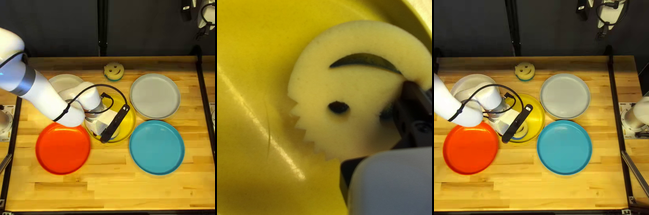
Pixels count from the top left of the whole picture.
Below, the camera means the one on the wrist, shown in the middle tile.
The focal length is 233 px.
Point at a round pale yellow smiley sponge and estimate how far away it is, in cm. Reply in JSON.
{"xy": [359, 83], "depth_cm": 14.8}
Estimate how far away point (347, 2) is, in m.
0.181
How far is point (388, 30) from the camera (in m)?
0.131
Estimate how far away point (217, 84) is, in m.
0.185
